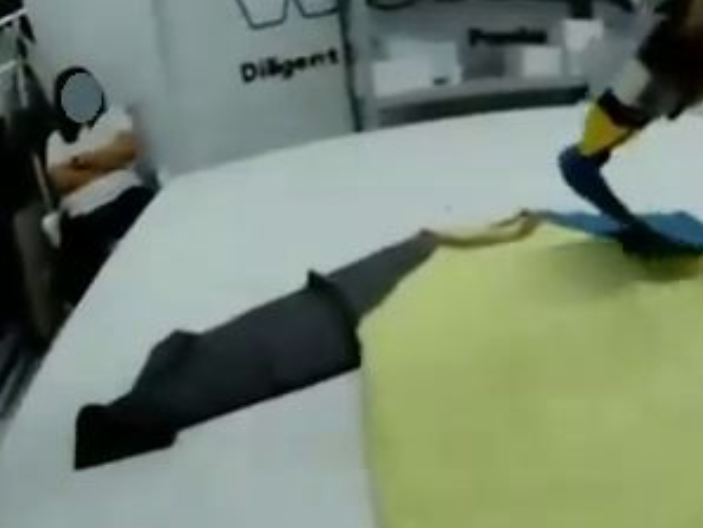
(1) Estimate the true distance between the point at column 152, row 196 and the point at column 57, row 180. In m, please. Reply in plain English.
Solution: The 3D distance between the point at column 152, row 196 and the point at column 57, row 180 comes to 0.443 m.
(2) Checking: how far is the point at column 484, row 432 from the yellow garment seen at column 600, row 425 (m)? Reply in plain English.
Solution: The direct distance between the point at column 484, row 432 and the yellow garment seen at column 600, row 425 works out to 0.067 m.
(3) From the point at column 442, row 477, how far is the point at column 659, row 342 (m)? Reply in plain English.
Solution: The point at column 659, row 342 lies at a distance from the point at column 442, row 477 of about 0.185 m.
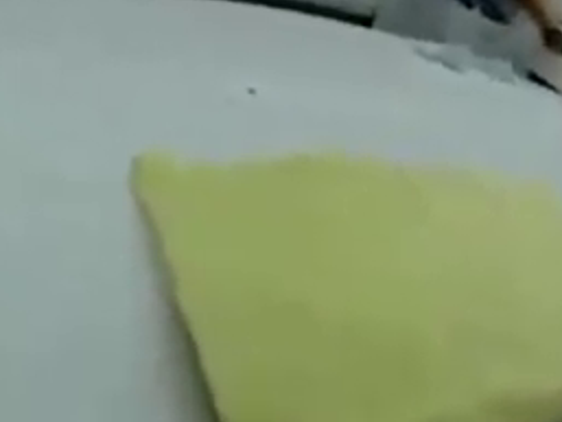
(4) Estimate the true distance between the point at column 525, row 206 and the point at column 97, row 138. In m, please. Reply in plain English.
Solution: The 3D distance between the point at column 525, row 206 and the point at column 97, row 138 comes to 0.322 m.
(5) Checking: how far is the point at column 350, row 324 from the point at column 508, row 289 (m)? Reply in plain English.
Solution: The direct distance between the point at column 350, row 324 and the point at column 508, row 289 works out to 0.107 m.
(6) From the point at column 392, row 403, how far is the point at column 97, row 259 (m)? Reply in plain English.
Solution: The point at column 97, row 259 lies at a distance from the point at column 392, row 403 of about 0.135 m.
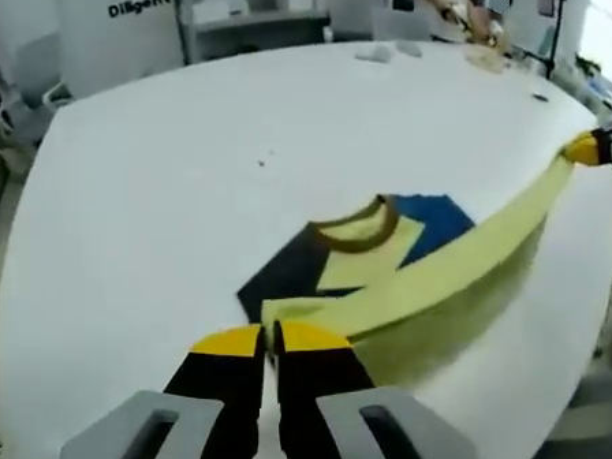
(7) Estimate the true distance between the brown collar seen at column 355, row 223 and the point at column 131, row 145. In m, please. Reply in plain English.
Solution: The 3D distance between the brown collar seen at column 355, row 223 and the point at column 131, row 145 comes to 0.448 m.
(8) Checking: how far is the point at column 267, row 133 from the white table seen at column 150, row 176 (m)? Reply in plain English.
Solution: The direct distance between the point at column 267, row 133 and the white table seen at column 150, row 176 works out to 0.228 m.
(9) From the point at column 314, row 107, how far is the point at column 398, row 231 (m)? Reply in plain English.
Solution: The point at column 398, row 231 lies at a distance from the point at column 314, row 107 of about 0.358 m.
